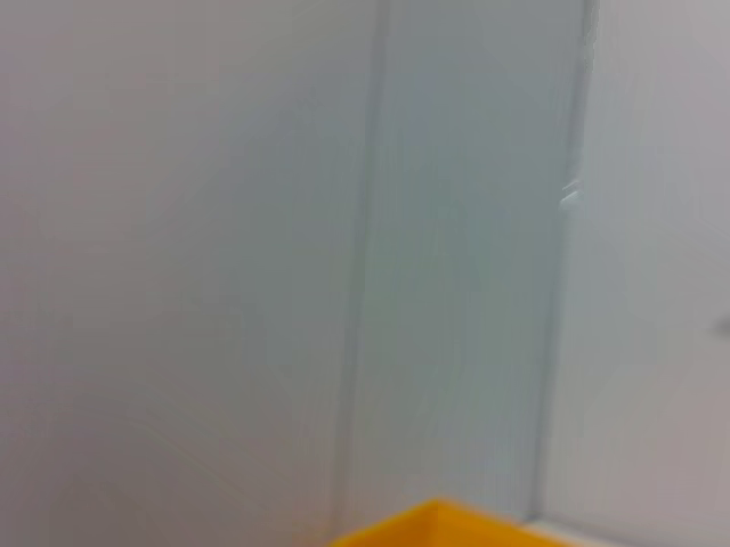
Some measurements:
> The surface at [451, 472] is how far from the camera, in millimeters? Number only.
744
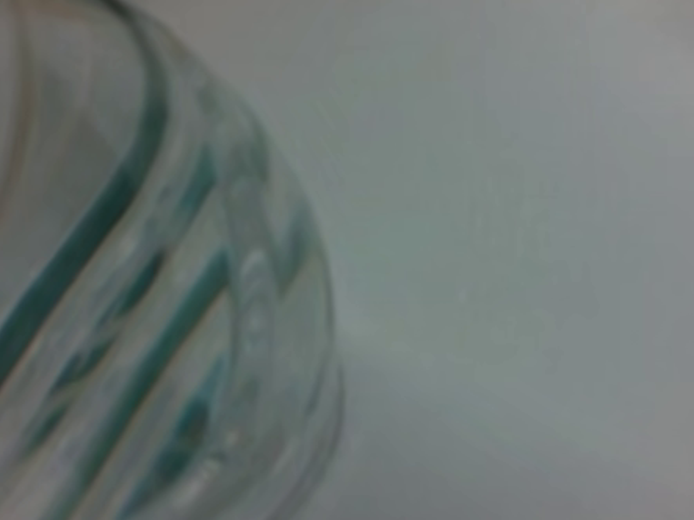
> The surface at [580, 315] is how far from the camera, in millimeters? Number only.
202
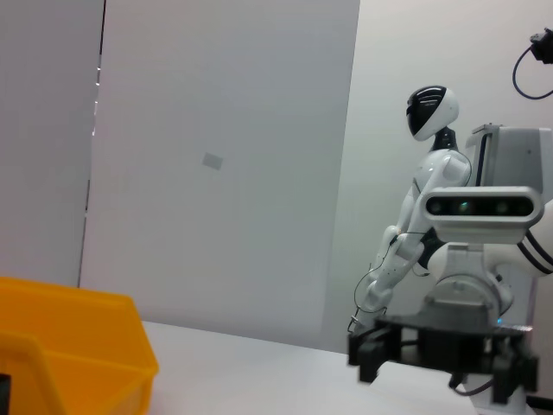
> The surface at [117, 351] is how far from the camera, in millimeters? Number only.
474
